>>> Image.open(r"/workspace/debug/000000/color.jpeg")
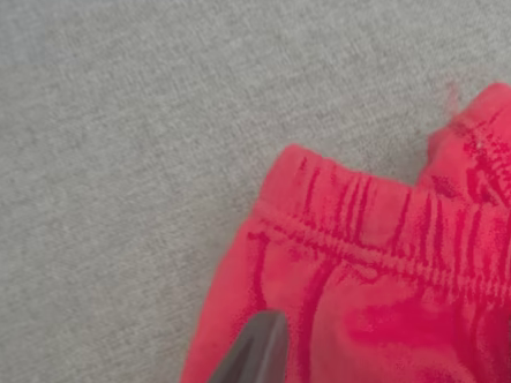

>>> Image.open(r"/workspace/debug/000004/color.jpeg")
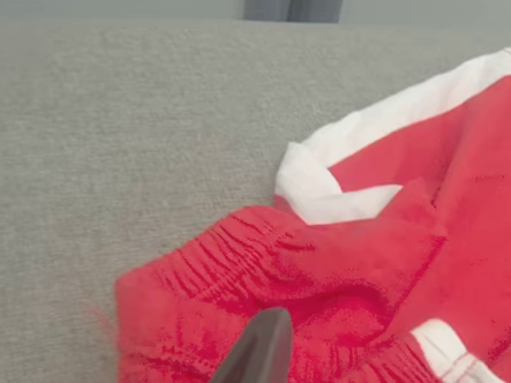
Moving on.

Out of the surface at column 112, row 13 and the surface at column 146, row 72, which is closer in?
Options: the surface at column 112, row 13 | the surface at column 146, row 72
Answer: the surface at column 146, row 72
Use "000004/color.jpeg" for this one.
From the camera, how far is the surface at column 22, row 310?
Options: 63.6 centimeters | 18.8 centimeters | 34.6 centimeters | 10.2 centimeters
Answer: 18.8 centimeters
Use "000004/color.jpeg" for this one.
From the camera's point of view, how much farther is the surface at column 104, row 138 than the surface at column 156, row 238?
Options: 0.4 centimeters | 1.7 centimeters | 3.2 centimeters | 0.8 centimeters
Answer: 3.2 centimeters
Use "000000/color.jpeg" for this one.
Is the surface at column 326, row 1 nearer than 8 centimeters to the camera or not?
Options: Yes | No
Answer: No
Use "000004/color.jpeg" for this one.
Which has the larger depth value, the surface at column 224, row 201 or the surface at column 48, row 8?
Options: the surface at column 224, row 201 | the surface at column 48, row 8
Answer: the surface at column 48, row 8
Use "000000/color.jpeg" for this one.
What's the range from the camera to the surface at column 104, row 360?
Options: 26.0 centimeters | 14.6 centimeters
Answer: 14.6 centimeters
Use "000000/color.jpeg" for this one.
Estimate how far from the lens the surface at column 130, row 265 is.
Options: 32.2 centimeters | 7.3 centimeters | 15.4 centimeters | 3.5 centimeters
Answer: 15.4 centimeters
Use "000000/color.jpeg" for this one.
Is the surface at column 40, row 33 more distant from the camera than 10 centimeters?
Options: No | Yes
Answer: Yes
